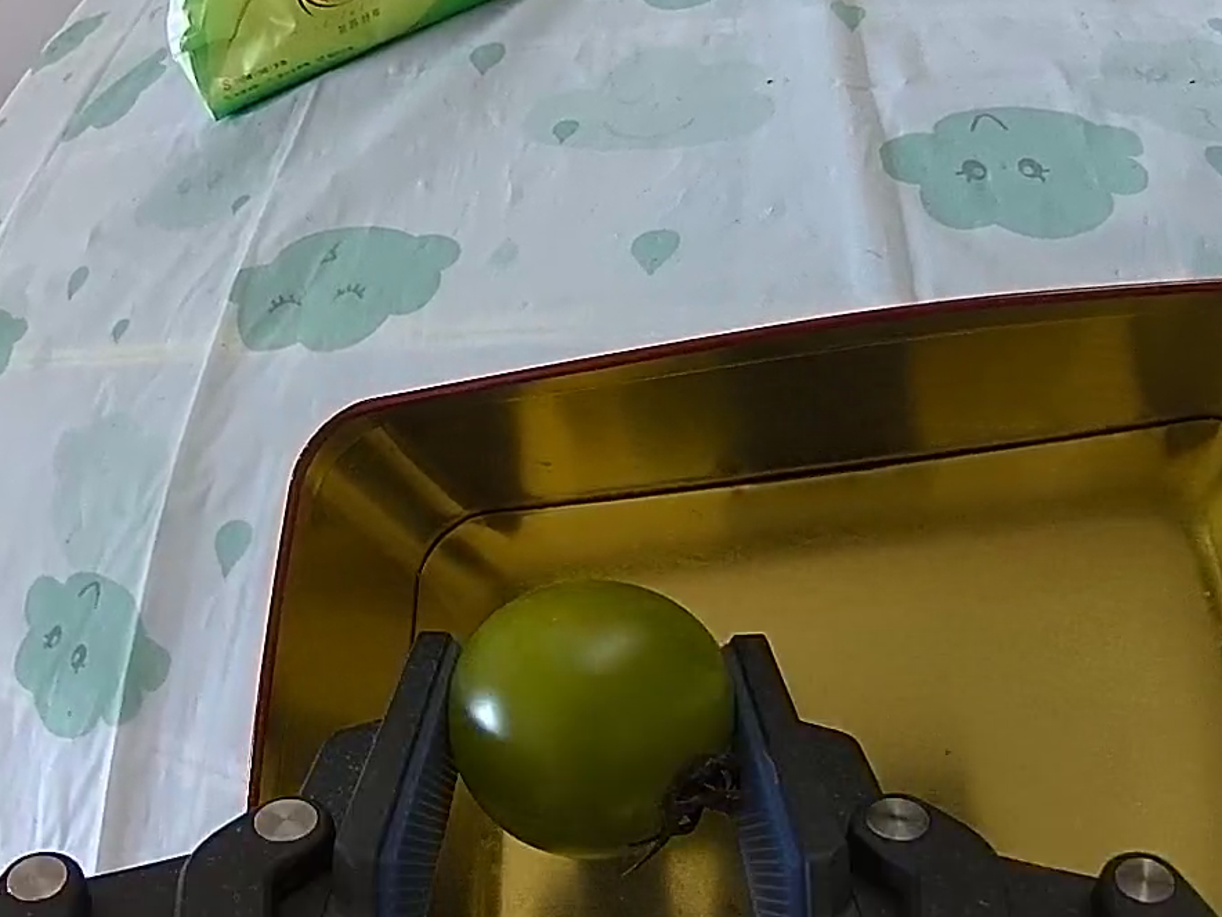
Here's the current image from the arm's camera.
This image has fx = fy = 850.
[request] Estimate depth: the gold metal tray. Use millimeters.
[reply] I'd say 130 mm.
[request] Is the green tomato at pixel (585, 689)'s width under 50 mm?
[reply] yes
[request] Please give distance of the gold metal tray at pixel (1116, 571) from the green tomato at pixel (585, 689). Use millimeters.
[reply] Straight line: 100 mm.
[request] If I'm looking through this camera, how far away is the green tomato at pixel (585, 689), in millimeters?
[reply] It's roughly 96 mm from the lens.
